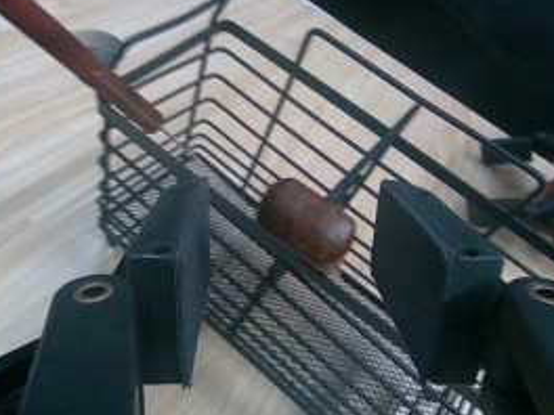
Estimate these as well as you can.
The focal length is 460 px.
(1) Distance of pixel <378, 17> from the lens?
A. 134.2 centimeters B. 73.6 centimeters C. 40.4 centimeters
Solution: A.
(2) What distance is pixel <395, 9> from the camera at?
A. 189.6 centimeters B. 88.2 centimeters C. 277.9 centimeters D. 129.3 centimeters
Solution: D.
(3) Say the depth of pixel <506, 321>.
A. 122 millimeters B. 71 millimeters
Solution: B.
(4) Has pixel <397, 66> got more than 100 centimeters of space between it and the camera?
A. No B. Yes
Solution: A.
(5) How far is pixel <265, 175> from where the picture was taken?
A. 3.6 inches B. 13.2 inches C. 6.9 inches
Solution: B.
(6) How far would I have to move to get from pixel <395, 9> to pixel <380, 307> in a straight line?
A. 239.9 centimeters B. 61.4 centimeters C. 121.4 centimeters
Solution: C.
